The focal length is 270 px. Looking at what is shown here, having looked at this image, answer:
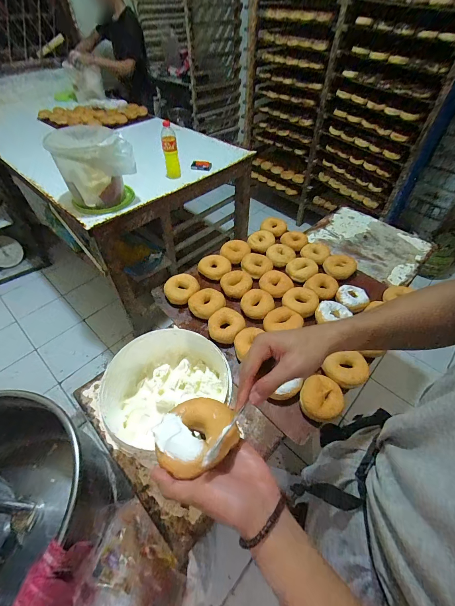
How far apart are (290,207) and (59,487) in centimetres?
263.9

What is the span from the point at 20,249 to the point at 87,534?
7.705 feet

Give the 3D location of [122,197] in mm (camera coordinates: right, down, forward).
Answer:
(-453, -453, 1162)

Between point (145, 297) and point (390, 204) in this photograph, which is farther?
point (390, 204)

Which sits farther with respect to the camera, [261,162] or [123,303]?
[261,162]

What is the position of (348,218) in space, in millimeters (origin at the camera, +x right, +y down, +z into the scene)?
(506, -354, 1131)

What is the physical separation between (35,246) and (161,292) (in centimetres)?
196.6

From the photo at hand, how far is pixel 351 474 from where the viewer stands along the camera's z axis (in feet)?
1.31

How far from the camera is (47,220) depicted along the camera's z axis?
2185mm

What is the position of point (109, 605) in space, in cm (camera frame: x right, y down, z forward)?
(-29.9, 76.7, 68.6)

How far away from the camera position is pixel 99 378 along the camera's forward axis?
65.7 centimetres

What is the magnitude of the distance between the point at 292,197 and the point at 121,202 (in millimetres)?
1829

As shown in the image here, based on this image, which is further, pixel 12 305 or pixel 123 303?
pixel 12 305

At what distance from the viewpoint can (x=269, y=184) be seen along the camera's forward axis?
266.8 centimetres

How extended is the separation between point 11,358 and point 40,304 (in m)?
0.54

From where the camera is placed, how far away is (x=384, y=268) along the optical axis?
938mm

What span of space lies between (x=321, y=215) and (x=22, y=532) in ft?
8.93

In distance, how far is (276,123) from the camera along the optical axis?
7.406 feet

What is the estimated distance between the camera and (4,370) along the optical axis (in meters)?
1.61

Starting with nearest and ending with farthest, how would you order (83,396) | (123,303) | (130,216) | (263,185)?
(83,396) < (130,216) < (123,303) < (263,185)

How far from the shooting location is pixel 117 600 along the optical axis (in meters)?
0.70

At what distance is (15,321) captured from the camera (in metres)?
1.91

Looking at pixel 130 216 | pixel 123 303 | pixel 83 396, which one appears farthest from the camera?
pixel 123 303
